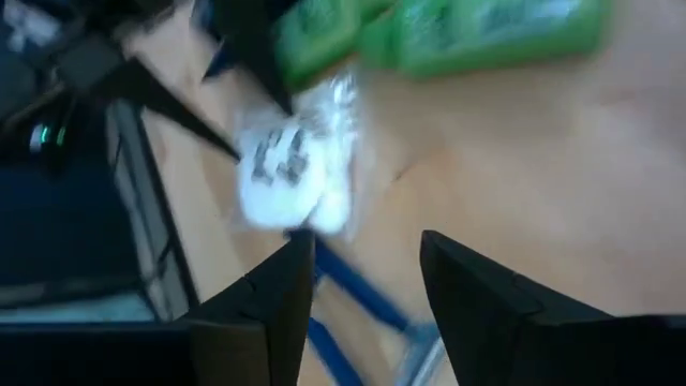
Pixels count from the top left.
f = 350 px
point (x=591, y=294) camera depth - 4.9 in.
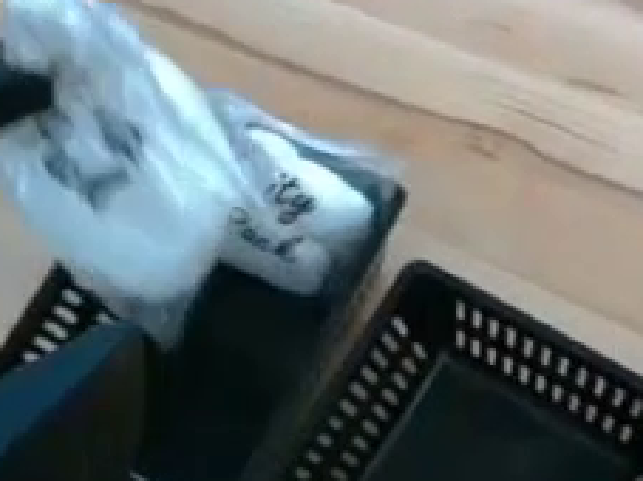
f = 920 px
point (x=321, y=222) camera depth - 13.1 in.
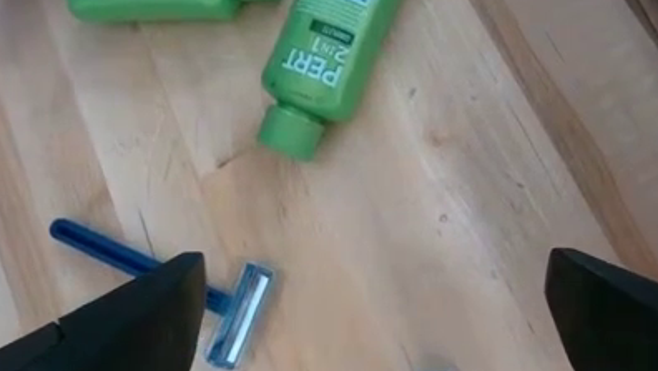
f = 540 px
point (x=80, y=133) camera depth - 10.3 in.
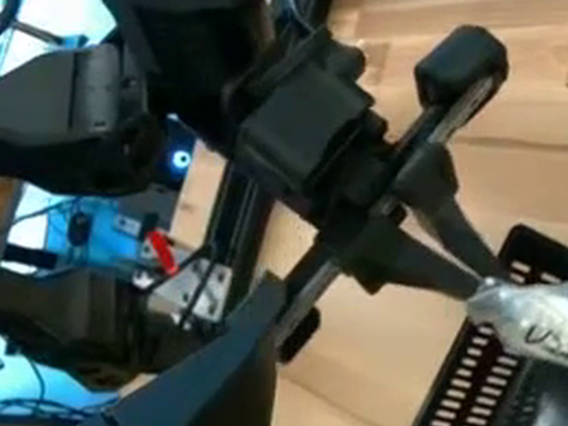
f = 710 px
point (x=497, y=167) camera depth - 18.3 in.
